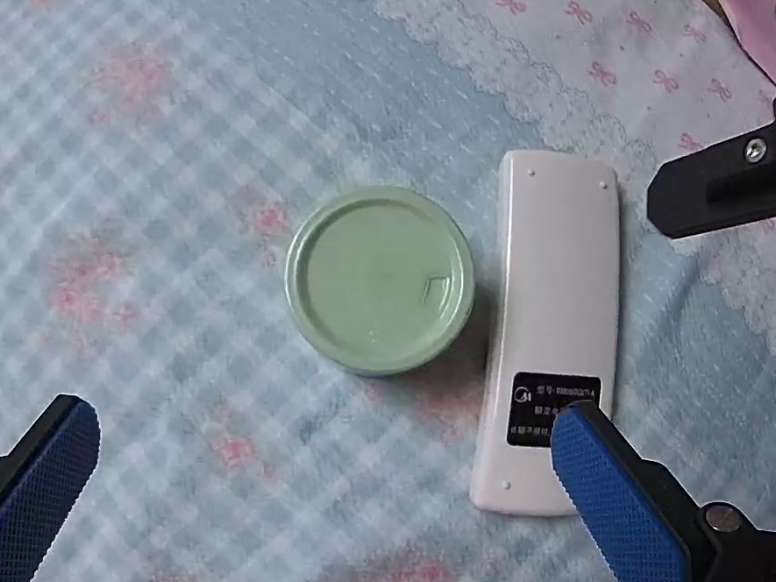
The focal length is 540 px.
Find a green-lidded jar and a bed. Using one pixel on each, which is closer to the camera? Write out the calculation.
Green-lidded jar: pixel (380, 279), depth: about 19.4 cm
Bed: pixel (170, 3), depth: about 27.0 cm
Comparison: 19.4 < 27.0
Closer to the camera: green-lidded jar
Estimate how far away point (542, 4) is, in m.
0.26
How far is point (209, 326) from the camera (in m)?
0.23
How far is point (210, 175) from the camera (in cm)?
24.4
